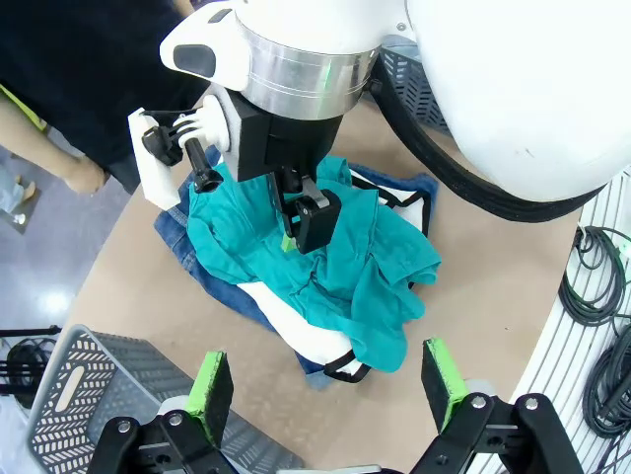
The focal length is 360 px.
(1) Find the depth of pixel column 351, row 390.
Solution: about 38.9 cm
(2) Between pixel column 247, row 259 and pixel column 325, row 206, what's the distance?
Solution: about 16.3 cm
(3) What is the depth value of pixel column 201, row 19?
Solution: about 17.9 cm
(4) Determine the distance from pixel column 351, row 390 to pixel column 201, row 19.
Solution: about 39.0 cm
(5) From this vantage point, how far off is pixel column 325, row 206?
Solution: about 25.3 cm
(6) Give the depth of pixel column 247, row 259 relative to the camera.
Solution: about 38.6 cm
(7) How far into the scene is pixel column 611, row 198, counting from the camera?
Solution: about 53.7 cm
